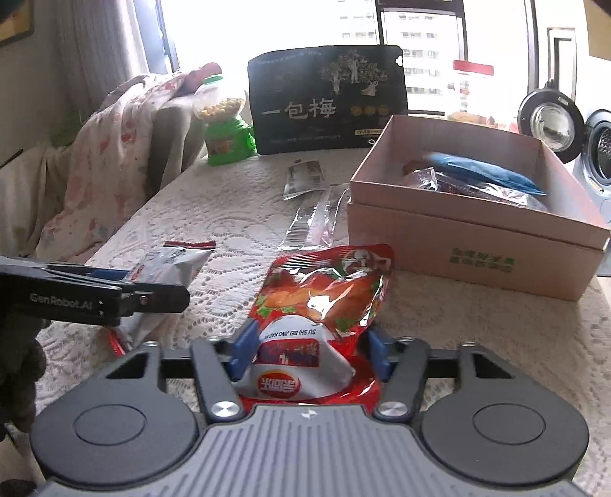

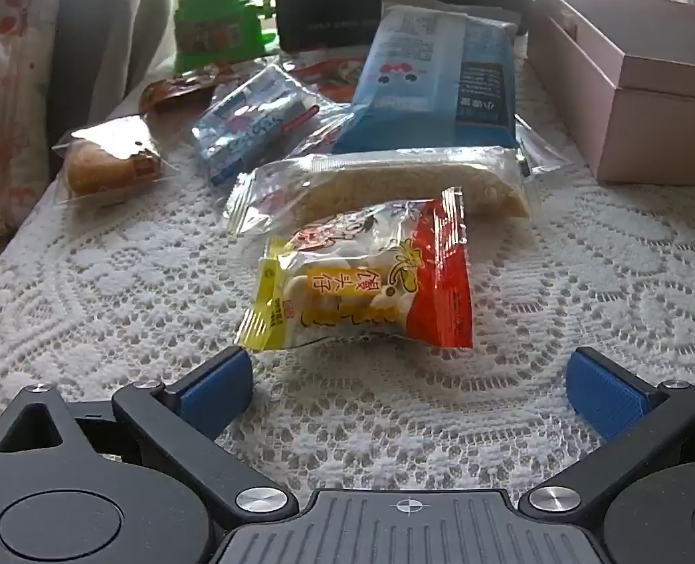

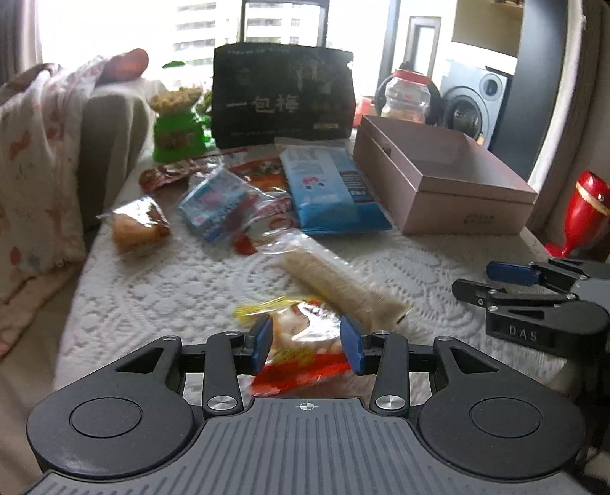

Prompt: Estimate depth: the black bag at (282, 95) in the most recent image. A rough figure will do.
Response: 39 centimetres.

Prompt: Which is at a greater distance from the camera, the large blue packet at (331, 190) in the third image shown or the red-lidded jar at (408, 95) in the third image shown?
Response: The red-lidded jar.

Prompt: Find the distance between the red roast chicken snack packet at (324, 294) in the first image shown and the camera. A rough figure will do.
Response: 13 centimetres.

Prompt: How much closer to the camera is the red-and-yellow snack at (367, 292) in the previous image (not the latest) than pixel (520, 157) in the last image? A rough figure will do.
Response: 105 centimetres.

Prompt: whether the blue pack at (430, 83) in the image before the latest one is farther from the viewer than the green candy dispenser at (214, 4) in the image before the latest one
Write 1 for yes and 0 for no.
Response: 0

